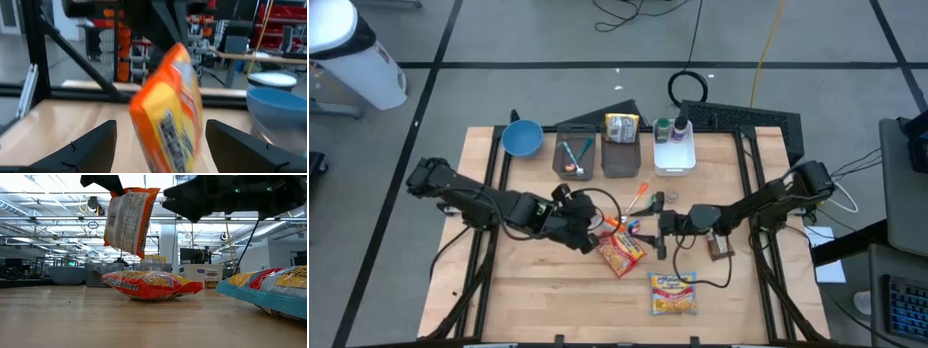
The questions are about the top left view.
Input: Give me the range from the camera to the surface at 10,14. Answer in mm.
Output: Around 4721 millimetres.
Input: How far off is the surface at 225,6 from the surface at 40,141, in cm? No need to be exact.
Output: 495 centimetres
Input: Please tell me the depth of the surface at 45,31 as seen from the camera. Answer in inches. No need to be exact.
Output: That's 19 inches.
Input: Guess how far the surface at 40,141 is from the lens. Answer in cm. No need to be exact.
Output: Looks like 37 centimetres.
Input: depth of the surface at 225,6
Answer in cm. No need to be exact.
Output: 452 centimetres, roughly.
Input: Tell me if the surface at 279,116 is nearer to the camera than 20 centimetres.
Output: no
